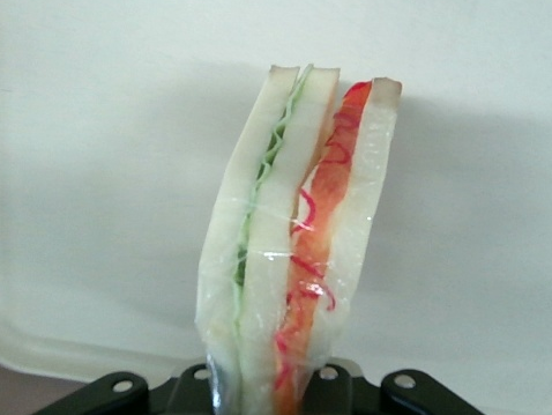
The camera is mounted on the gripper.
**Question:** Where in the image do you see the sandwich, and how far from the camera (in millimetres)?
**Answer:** column 293, row 258, 115 mm

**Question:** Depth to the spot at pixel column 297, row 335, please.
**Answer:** About 110 mm

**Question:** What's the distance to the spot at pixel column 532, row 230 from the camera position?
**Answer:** About 236 mm

